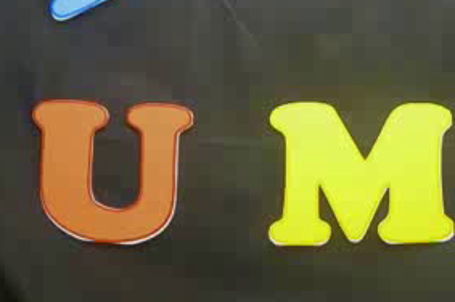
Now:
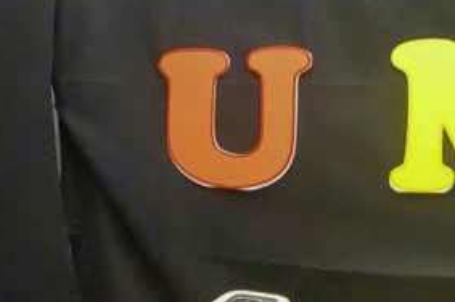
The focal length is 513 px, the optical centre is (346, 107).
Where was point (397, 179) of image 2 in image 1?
[276, 232]
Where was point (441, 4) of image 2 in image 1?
[319, 68]
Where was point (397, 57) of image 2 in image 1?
[276, 118]
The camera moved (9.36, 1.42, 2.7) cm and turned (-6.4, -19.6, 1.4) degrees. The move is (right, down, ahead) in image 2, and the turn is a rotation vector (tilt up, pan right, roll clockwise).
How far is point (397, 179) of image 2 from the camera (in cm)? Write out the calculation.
Same point in image 1: (276, 232)
Lens distortion: too large to triangulate
Estimated depth ≈ 85.5 cm
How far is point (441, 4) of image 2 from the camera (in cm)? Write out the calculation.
Same point in image 1: (319, 68)
Lens distortion: too large to triangulate
Estimated depth ≈ 84.2 cm
